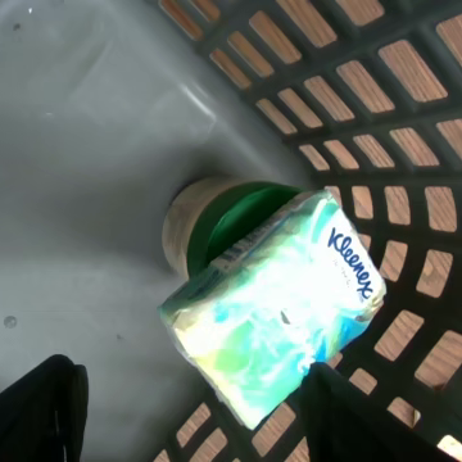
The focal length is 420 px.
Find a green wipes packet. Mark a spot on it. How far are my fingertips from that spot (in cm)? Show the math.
Where the fingertips would meet: pixel (184, 379), depth ≈ 9.5 cm
Green wipes packet: pixel (282, 300), depth ≈ 14.3 cm
Ahead = object depth - fingertip depth = 14.3 - 9.5 = 4.8 cm
Right of the fingertips ≈ 3.3 cm
Down from the fingertips ≈ -1.0 cm
Straight-line distance = √(ahead² + right² + down²) = √(4.8² + 3.3² + (-1.0)²) = 5.9 cm
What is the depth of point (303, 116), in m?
0.205
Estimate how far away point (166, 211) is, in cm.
24.3
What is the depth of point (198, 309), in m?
0.138
